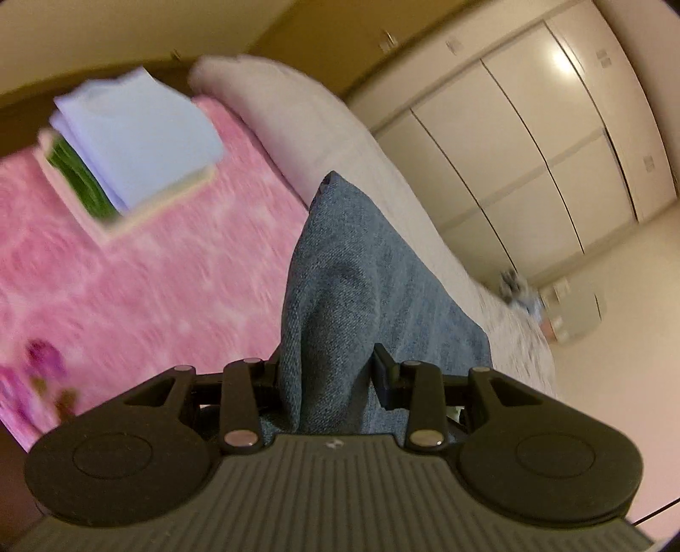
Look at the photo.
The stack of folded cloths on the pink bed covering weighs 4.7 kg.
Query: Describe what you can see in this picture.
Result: A gripper holds up a piece of blue-grey fabric in a room with a pink floral bed covering, a stack of folded cloths and cream cabinets along the wall.
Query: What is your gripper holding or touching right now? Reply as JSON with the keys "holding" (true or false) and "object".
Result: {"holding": true, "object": "blue-grey fabric"}
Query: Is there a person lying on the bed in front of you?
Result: No, nobody is visible on the bed.
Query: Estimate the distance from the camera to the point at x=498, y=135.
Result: The z-distance from the camera to the point at x=498, y=135 is 179.0 centimeters.
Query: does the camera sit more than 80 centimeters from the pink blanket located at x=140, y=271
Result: No.
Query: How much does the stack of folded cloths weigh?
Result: The stack of folded cloths weighs 4.7 kg.
